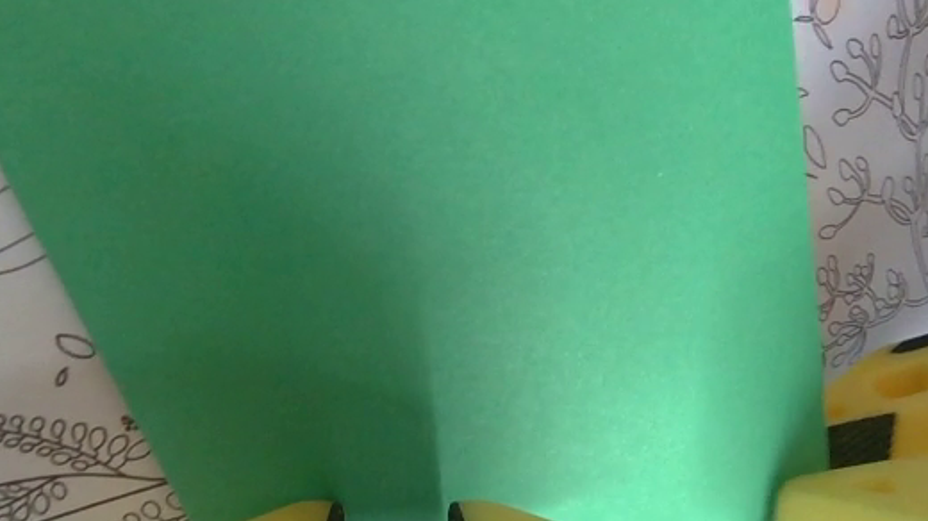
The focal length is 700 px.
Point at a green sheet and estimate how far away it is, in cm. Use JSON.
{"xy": [400, 157], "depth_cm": 8.3}
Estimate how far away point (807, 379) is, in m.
0.11
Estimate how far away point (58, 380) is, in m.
0.08
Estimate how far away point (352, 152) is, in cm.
8.1
